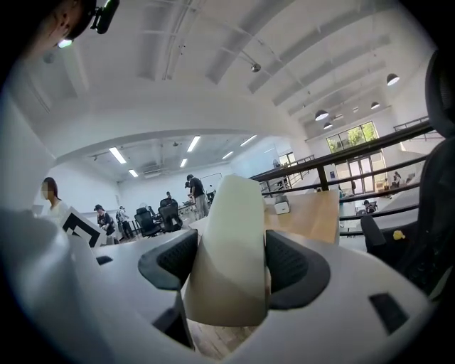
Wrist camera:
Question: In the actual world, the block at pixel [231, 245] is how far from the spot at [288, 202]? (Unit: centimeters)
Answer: 74 cm

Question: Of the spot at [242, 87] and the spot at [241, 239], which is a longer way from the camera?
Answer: the spot at [242, 87]

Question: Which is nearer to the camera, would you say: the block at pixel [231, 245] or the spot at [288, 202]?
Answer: the block at pixel [231, 245]

